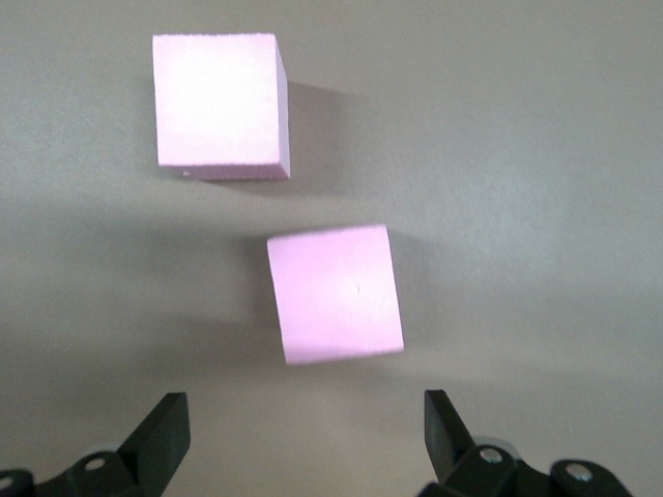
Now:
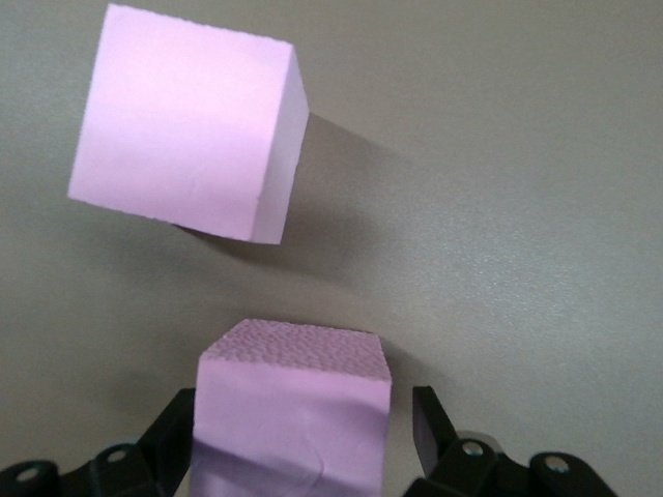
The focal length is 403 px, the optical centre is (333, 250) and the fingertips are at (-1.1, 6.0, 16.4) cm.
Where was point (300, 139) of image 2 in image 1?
[286, 99]
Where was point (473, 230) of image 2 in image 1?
[421, 135]
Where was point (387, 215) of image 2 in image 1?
[359, 138]
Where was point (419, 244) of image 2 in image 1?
[385, 153]
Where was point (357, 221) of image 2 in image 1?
[339, 147]
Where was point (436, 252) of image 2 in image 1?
[398, 155]
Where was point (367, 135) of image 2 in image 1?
[330, 87]
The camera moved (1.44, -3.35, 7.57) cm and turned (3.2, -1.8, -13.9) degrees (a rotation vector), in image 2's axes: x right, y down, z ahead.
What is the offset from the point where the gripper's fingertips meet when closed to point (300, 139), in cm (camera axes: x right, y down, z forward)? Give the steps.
Match in image 1: (286, 99)
Lens distortion: small
Corrected for the turn = (286, 99) rotated by (-3.2, 1.8, 13.9) degrees = (334, 119)
Parallax in x = 334 - 300 = 34 px
Pixels from centre = 334 - 333 = 1 px
Depth = (focal length * move right - pixels from centre * move ahead) / parallax = (403 * 1.44 - 1 * 7.57) / 34 = (580.32 - 7.57) / 34 = 572.75 / 34 = 16.8 cm
Right of the camera = (x - centre x) * depth / focal length = (300 - 333) * 16.8 / 403 = -1.4 cm
Down from the camera = (y - centre y) * depth / focal length = (139 - 250) * 16.8 / 403 = -4.6 cm
Offset = (right, down, depth) - fingertips = (-1.4, -4.6, 16.8) - (-1.1, 6.0, 16.4) = (-0.3, -10.6, 0.4) cm
Would closing now pinch that exact spot? no
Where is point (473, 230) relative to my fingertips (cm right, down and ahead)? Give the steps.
Match in image 1: (421, 135)
Lens distortion: small
Corrected for the turn = (421, 135) rotated by (-3.2, 1.8, 13.9) degrees = (455, 184)
Parallax in y = 184 - 230 = -46 px
Pixels from centre = 184 - 250 = -66 px
Depth = (focal length * move down - pixels from centre * move ahead) / parallax = (403 * (-3.35) - (-66) * 7.57) / (-46) = (-1350.05 - (-499.62)) / (-46) = -850.43 / (-46) = 18.5 cm
Right of the camera = (x - centre x) * depth / focal length = (473 - 333) * 18.5 / 403 = 6.4 cm
Down from the camera = (y - centre y) * depth / focal length = (230 - 250) * 18.5 / 403 = -0.9 cm
Offset = (right, down, depth) - fingertips = (6.4, -0.9, 18.5) - (-1.1, 6.0, 16.4) = (7.5, -6.9, 2.1) cm
Would closing now pinch that exact spot? no
